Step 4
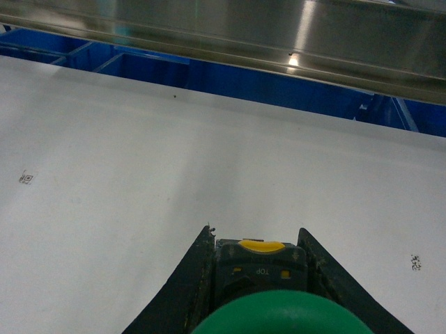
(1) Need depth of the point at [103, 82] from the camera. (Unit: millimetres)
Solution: 462
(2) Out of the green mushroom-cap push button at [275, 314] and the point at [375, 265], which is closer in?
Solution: green mushroom-cap push button at [275, 314]
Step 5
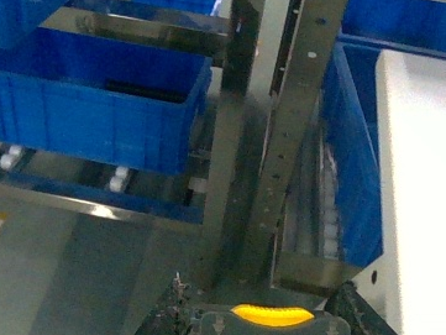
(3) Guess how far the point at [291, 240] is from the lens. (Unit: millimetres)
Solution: 803
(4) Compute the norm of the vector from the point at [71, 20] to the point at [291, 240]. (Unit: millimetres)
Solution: 465
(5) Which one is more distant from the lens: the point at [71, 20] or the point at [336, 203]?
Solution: point at [336, 203]
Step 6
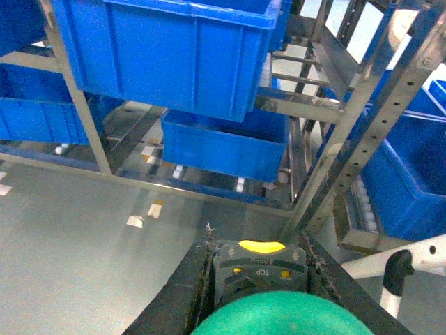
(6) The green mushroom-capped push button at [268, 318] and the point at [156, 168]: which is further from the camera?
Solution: point at [156, 168]
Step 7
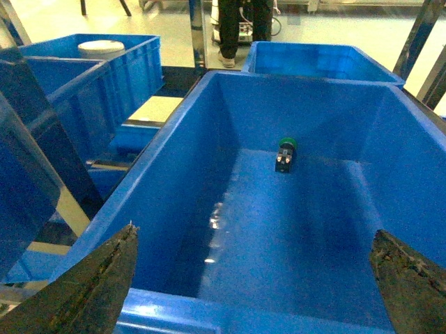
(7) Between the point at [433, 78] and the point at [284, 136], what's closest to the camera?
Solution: point at [284, 136]
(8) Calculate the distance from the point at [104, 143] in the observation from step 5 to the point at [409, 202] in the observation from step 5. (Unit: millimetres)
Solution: 694
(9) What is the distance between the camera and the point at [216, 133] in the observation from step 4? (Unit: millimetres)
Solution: 407
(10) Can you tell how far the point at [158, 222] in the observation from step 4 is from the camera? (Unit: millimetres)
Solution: 309
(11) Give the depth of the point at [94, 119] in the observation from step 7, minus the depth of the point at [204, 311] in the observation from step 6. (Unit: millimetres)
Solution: 511
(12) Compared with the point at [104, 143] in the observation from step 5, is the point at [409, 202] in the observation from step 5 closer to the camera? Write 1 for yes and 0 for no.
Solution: 1
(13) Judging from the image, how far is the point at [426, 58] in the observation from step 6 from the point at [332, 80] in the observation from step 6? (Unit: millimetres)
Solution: 268
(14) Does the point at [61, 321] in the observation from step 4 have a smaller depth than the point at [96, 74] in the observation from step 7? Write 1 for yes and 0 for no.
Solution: 1
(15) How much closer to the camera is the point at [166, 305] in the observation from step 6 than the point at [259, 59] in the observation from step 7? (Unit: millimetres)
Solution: 849
